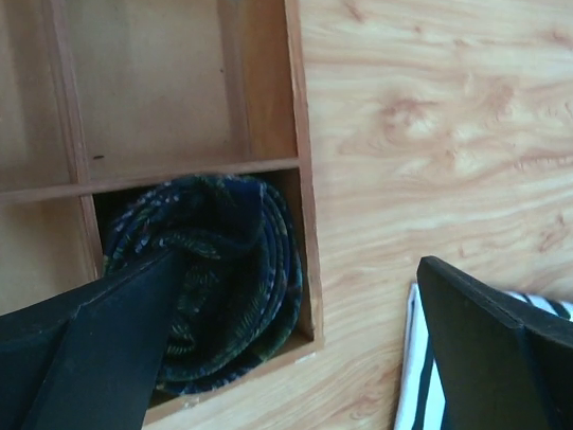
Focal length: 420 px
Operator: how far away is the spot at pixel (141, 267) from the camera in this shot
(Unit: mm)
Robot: ~122 millimetres
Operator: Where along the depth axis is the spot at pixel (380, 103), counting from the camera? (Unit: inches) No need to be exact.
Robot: ~10 inches
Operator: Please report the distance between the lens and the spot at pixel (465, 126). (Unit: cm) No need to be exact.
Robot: ~31 centimetres
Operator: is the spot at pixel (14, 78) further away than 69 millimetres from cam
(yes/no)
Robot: yes
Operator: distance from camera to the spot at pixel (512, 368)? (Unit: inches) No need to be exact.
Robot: ~3 inches
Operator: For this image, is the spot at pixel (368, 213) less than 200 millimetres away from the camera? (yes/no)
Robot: no
